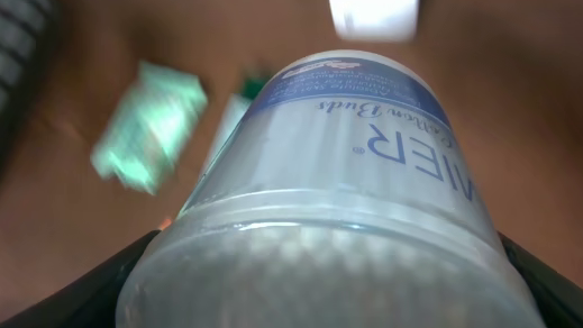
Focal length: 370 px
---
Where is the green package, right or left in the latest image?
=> left
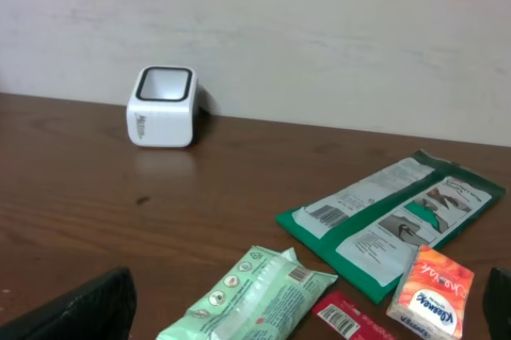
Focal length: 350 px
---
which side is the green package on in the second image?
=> right
